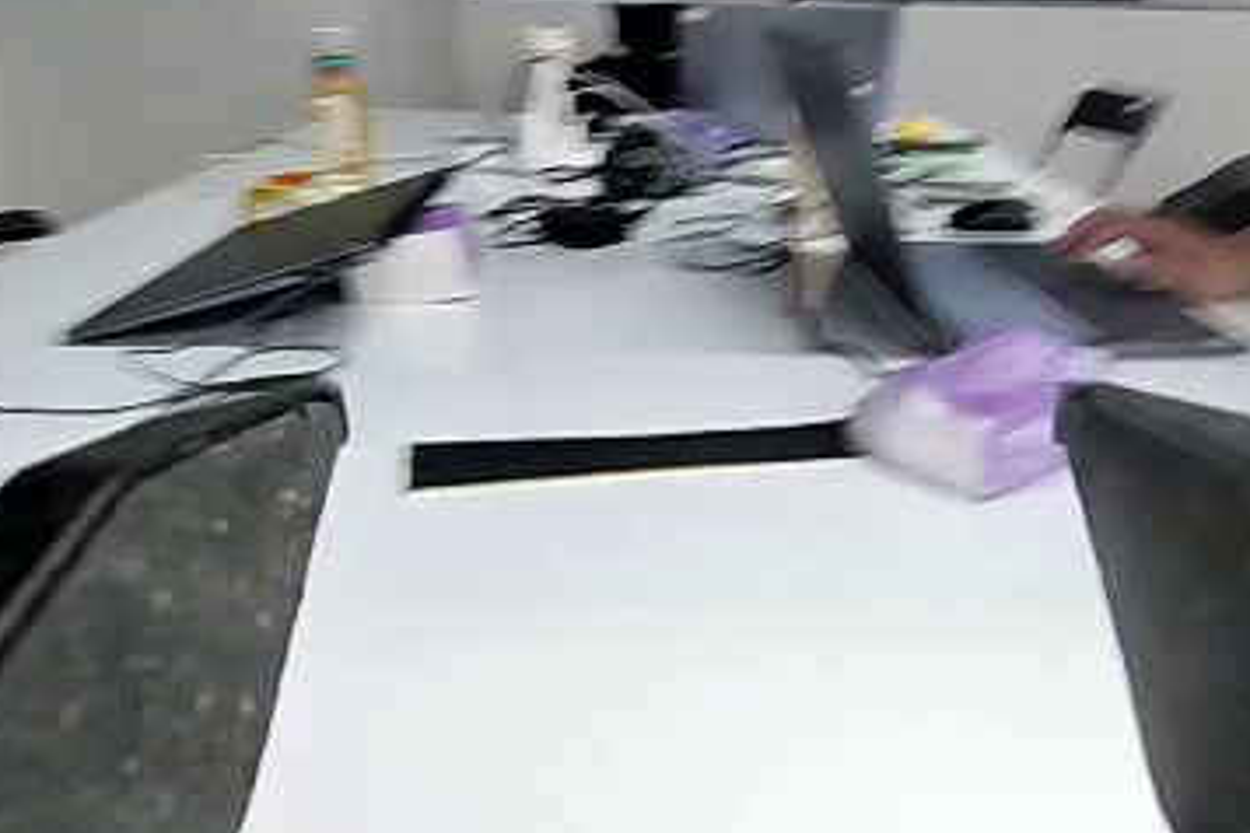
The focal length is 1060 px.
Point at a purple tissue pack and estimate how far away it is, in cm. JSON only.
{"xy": [971, 407], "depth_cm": 56.6}
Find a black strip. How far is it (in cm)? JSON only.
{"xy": [632, 456], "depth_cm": 60.4}
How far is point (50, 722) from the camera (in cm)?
6.2
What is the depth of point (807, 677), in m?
0.42
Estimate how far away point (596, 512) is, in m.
0.54
